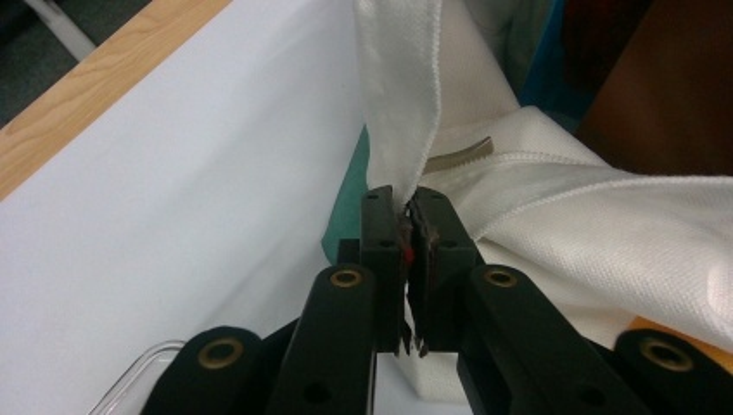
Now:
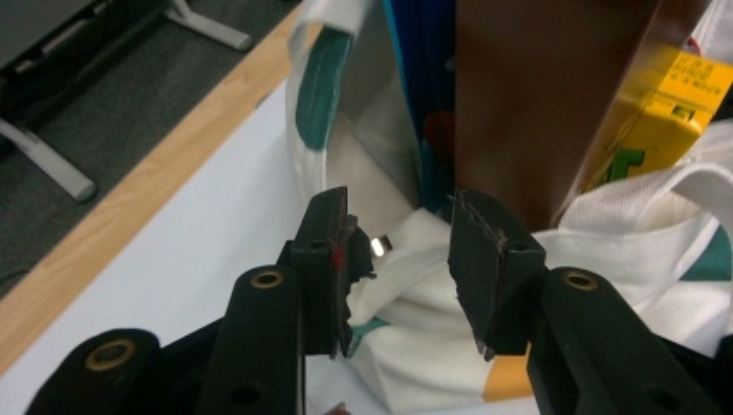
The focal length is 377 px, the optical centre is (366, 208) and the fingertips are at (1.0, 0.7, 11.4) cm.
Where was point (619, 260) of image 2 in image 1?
out of view
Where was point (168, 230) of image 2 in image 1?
[151, 106]
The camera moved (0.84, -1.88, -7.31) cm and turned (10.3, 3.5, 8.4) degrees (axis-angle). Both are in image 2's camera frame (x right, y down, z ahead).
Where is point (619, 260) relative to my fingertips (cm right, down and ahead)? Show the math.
Match in image 1: out of view, so can't triangulate
Depth by eye ≈ 14.0 cm
Right of the camera = (x − centre x) × depth ÷ focal length = (619 − 366) × 14.0 ÷ 377 = 9.4 cm
Down from the camera = (y − centre y) × depth ÷ focal length = (260 − 208) × 14.0 ÷ 377 = 1.9 cm
From the fingertips = (right, down, depth) − fingertips = (9.4, 1.9, 14.0) − (1.0, 0.7, 11.4) = (8.4, 1.2, 2.6) cm
Between the fingers? no
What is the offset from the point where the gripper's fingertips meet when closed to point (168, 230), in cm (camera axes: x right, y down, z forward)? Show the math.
Match in image 1: (151, 106)
Lens distortion: small
Without the rotation = (151, 106) rotated by (-10.3, -3.5, -8.4) degrees = (117, 208)
Disparity in x = 117 − 168 = -51 px
Pixels from centre = 117 − 366 = -249 px
Depth = (focal length × move right − pixels from centre × move ahead) ÷ disparity = (377 × 0.84 − (-249) × (-7.31)) ÷ (-51) = (316.68 − 1820.19) ÷ (-51) = -1503.51 ÷ (-51) = 29.5 cm
Right of the camera ≈ -15.7 cm
Down from the camera ≈ 1.8 cm
From the fingertips = (right, down, depth) − fingertips = (-15.7, 1.8, 29.5) − (1.0, 0.7, 11.4) = (-16.7, 1.1, 18.1) cm
Between the fingers? no
